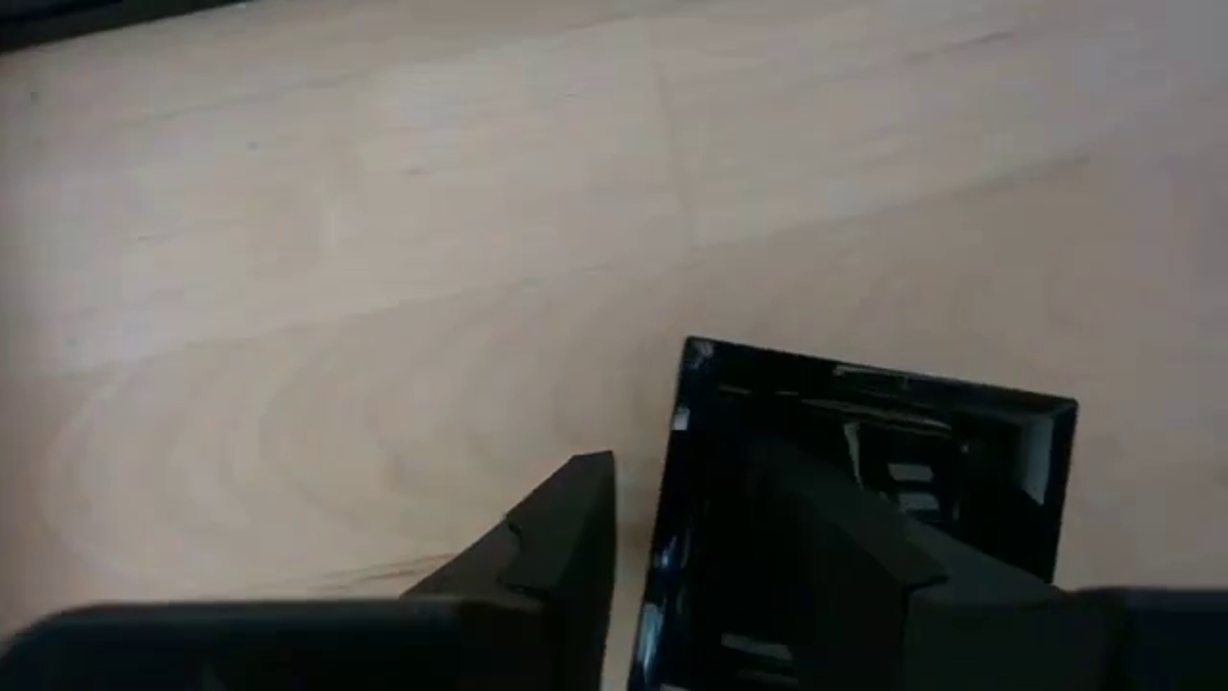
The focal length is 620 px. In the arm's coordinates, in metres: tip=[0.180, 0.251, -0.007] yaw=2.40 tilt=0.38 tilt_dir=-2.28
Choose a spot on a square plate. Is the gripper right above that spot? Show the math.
Square plate: at (720, 484)
Spot straight below the gripper: (676, 460)
Error right in the image ≈ 0.005 m
Error up in the image ≈ -0.001 m
Image right, in the arm's axes = (cos(yaw), sin(yaw)) = (cos(2.40), sin(2.40)) = (-0.737, 0.675)
Image up, in the arm's axes = (-sin(yaw), cos(yaw)) = (-0.675, -0.737)
Move = error right × image right + error up × image up = 0.005 × (-0.737, 0.675) + (-0.001) × (-0.675, -0.737) = (-0.003, 0.004) m
Goal = tip + move = (0.180, 0.251) + (-0.003, 0.004) = (0.177, 0.255) m
Length of the move = √((-0.003)² + 0.004²) = 0.005 m
Lined up (within 0.02 m)? 0.005 < 0.02, so yes
